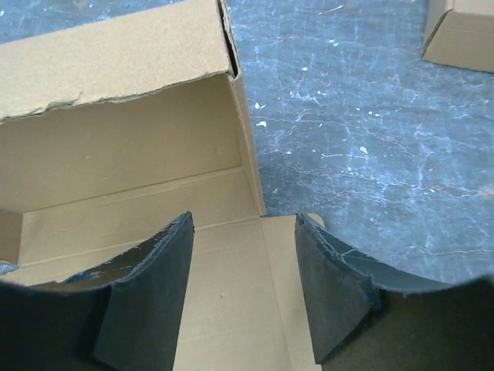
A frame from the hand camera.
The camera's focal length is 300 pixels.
How far must the jaws travel forward to reach the level of the compact ready-made brown cardboard box near (126,131)?

9.2 centimetres

Check whether the compact ready-made brown cardboard box near (126,131) lies right of the TCP. Reply YES or NO.

NO

